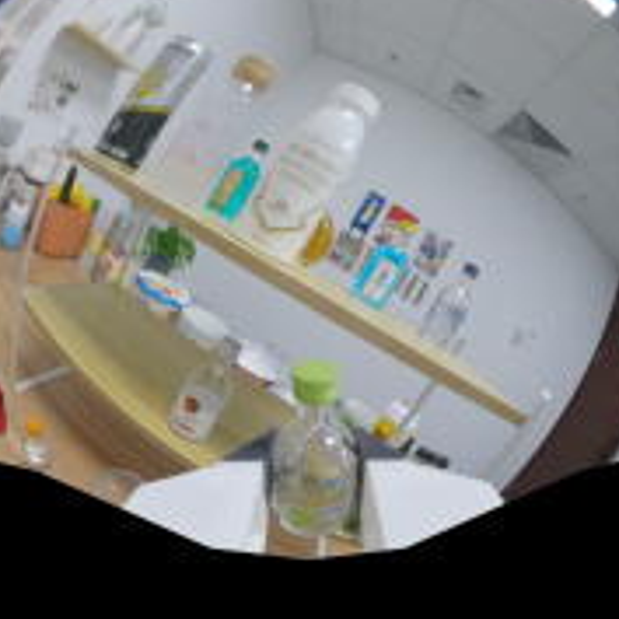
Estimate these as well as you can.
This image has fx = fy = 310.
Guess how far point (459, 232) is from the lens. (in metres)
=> 1.89m
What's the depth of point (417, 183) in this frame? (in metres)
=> 1.87m
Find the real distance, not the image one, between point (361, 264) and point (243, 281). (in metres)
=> 0.82m
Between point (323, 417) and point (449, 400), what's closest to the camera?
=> point (323, 417)
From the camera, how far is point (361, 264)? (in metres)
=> 1.98m
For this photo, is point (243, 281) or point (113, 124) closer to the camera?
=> point (113, 124)
